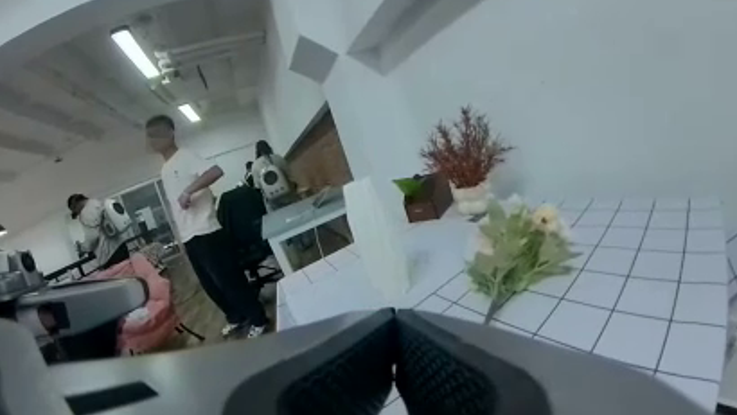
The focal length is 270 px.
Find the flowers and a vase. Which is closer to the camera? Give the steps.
Flowers: pixel (515, 243), depth ≈ 33.9 cm
Vase: pixel (374, 230), depth ≈ 42.9 cm
Compare the depths: 33.9 < 42.9
Answer: flowers
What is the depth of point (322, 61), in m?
1.283
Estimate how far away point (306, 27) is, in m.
1.111
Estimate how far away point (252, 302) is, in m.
1.720
